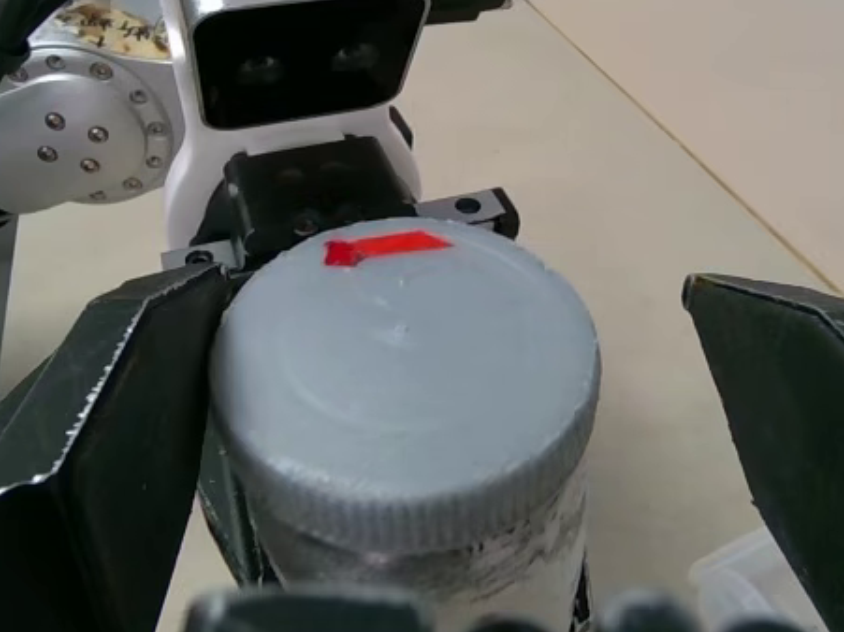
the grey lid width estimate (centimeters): 4.5
